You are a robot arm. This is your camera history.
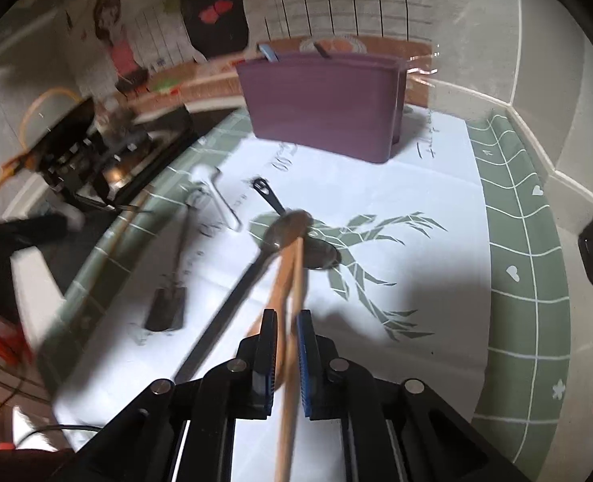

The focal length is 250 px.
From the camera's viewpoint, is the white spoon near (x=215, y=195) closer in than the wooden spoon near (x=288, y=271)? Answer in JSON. {"estimate": false}
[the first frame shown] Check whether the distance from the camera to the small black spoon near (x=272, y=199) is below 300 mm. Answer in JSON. {"estimate": true}
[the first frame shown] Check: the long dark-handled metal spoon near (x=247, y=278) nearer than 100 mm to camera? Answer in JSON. {"estimate": false}
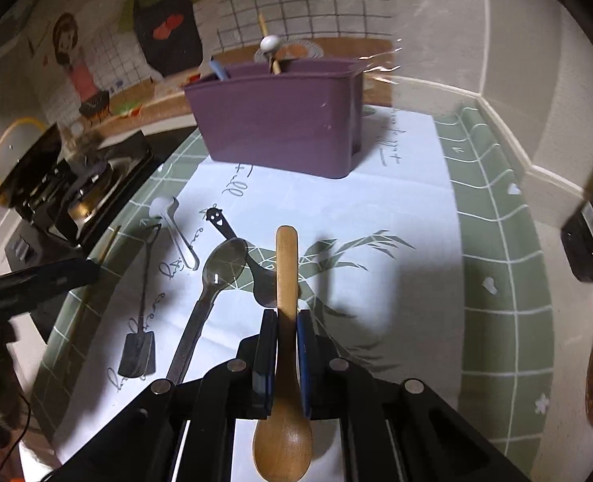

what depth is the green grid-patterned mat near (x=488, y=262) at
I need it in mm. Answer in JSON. {"estimate_mm": 160}
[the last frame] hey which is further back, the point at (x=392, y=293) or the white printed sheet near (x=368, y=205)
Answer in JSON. {"estimate": "white printed sheet near (x=368, y=205)"}
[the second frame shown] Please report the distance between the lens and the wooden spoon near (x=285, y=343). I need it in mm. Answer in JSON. {"estimate_mm": 105}
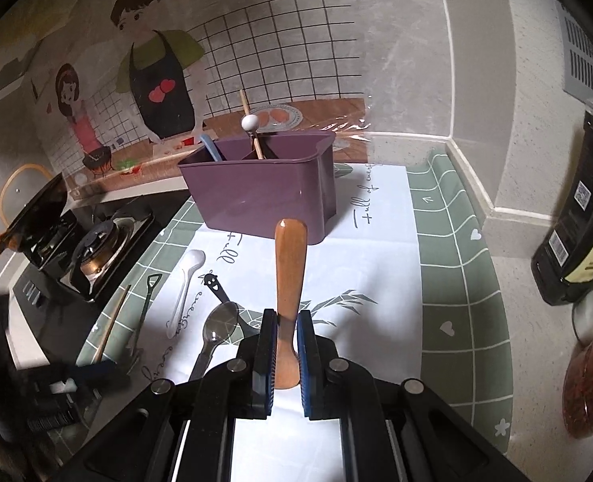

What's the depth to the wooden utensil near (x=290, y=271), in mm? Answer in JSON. {"estimate_mm": 97}
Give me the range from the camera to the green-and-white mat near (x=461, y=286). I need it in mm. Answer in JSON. {"estimate_mm": 204}
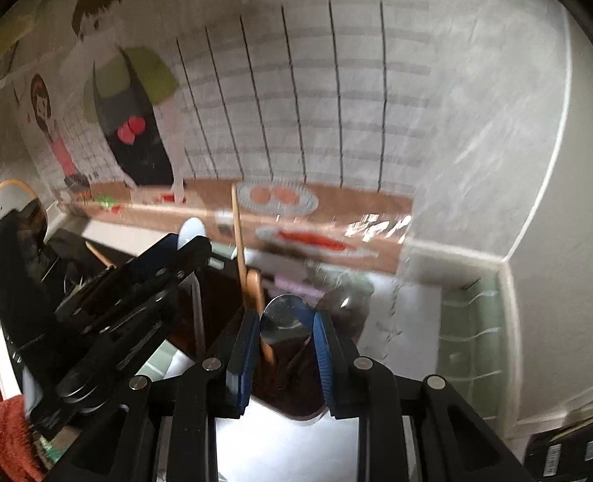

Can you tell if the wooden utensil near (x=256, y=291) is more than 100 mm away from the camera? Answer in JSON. {"estimate": true}
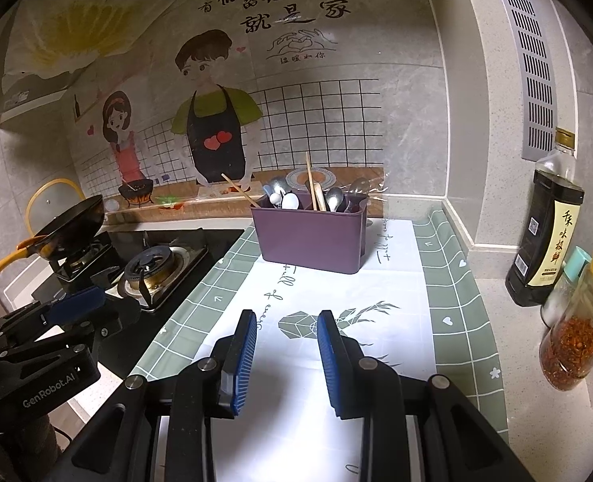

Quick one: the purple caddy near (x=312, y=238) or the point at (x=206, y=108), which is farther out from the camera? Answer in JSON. {"estimate": "point at (x=206, y=108)"}
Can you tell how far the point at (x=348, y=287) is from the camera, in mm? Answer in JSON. {"estimate_mm": 370}
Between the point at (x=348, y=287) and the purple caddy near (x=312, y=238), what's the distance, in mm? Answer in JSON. {"estimate_mm": 95}
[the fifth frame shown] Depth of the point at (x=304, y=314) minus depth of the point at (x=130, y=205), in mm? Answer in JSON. {"estimate_mm": -445}
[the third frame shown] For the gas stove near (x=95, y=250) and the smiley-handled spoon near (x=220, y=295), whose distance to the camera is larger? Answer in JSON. {"estimate": "gas stove"}
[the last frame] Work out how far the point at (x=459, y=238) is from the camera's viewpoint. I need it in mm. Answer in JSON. {"estimate_mm": 368}
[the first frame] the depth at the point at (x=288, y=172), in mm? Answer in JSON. {"estimate_mm": 254}
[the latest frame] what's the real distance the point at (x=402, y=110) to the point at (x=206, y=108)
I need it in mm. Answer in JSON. {"estimate_mm": 453}
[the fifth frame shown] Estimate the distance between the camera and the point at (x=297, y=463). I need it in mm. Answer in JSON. {"estimate_mm": 159}
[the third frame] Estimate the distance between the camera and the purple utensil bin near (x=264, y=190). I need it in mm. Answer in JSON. {"estimate_mm": 255}
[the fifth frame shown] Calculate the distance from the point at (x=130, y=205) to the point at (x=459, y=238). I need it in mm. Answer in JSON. {"estimate_mm": 1006}
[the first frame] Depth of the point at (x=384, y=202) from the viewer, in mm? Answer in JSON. {"estimate_mm": 210}
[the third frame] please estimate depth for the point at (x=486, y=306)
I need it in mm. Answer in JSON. {"estimate_mm": 170}
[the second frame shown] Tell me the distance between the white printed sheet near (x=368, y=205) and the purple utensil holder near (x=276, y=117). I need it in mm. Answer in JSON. {"estimate_mm": 117}
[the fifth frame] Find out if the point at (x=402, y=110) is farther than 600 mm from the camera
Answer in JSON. {"estimate": false}
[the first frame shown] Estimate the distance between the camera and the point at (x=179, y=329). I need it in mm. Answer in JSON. {"estimate_mm": 159}
